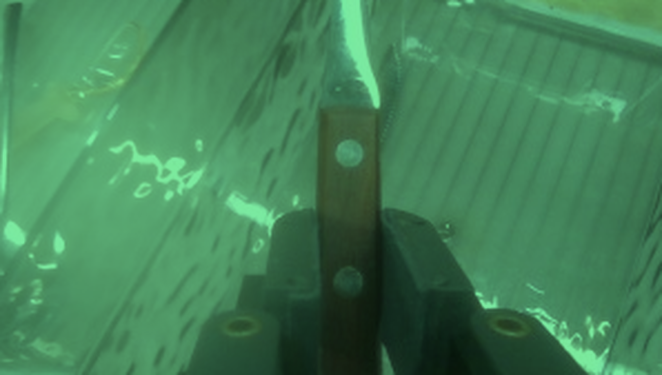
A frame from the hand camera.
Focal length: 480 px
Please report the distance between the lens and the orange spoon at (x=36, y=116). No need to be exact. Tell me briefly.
The orange spoon at (x=36, y=116) sits 9 inches from the camera.
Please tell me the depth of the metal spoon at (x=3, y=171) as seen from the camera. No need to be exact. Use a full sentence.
The estimated depth of the metal spoon at (x=3, y=171) from the camera is 9 inches.
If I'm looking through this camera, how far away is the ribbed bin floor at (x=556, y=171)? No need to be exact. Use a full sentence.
The ribbed bin floor at (x=556, y=171) sits 9 inches from the camera.
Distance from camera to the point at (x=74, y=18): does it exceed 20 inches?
no
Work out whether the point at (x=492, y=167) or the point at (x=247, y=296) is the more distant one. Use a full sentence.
For the point at (x=492, y=167) versus the point at (x=247, y=296), the deeper object is the point at (x=492, y=167).
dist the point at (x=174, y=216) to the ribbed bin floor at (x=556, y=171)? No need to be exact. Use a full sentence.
The distance from the point at (x=174, y=216) to the ribbed bin floor at (x=556, y=171) is 7 inches.
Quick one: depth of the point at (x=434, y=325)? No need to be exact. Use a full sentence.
By my estimate, the point at (x=434, y=325) is 3 inches from the camera.
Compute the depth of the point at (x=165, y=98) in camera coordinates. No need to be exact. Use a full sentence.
The point at (x=165, y=98) lies at roughly 7 inches from the camera.
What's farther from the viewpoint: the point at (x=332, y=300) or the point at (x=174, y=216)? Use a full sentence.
Comparing how far the point at (x=332, y=300) and the point at (x=174, y=216) are from the camera, the farther is the point at (x=174, y=216).
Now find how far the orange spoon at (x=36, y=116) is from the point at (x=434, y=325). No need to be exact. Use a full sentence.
The orange spoon at (x=36, y=116) lies at a distance from the point at (x=434, y=325) of about 9 inches.
